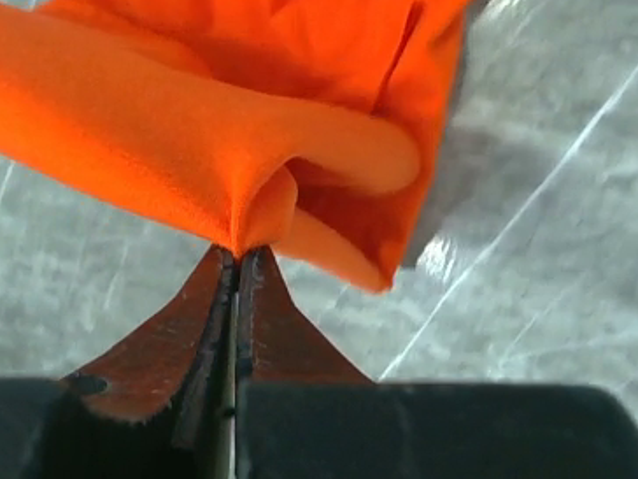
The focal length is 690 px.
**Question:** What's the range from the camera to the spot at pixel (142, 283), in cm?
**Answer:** 39.6 cm

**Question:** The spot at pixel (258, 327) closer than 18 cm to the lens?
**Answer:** yes

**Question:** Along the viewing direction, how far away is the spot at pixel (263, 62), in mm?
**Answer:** 321 mm

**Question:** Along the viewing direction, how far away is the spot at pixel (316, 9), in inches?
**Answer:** 12.1 in

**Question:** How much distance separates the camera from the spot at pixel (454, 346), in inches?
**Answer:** 12.8 in

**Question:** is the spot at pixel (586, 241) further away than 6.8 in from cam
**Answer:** yes

